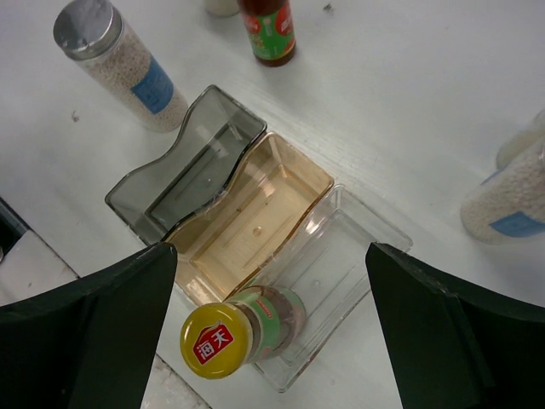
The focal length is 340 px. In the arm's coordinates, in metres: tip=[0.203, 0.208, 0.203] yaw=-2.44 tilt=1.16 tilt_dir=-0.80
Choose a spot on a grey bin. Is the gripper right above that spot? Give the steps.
Grey bin: pixel (183, 183)
Spot straight below the gripper: (304, 281)
Gap right in the picture ≈ -0.135 m
Gap up in the picture ≈ 0.110 m
Picture right, in the arm's axes = (cos(yaw), sin(yaw)) = (cos(-2.44), sin(-2.44)) = (-0.764, -0.645)
Picture up, in the arm's axes = (-sin(yaw), cos(yaw)) = (0.645, -0.764)
Move = gap right × picture right + gap up × picture up = -0.135 × (-0.764, -0.645) + 0.110 × (0.645, -0.764) = (0.174, 0.003) m
Target = tip + move = (0.203, 0.208) + (0.174, 0.003) = (0.377, 0.211) m
Length of the move = √(0.174² + 0.003²) = 0.174 m
Lined up (within 0.02 m)? 0.174 ≥ 0.02, so no
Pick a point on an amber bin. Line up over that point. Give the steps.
Amber bin: pixel (255, 213)
Spot straight below the gripper: (304, 281)
Gap right in the picture ≈ -0.049 m
Gap up in the picture ≈ 0.072 m
Picture right, in the arm's axes = (cos(yaw), sin(yaw)) = (cos(-2.44), sin(-2.44)) = (-0.764, -0.645)
Picture up, in the arm's axes = (-sin(yaw), cos(yaw)) = (0.645, -0.764)
Move = gap right × picture right + gap up × picture up = -0.049 × (-0.764, -0.645) + 0.072 × (0.645, -0.764) = (0.084, -0.023) m
Target = tip + move = (0.203, 0.208) + (0.084, -0.023) = (0.287, 0.185) m
Length of the move = √(0.084² + (-0.023)²) = 0.087 m
Already lined up (within 0.02 m)? 0.087 ≥ 0.02, so no
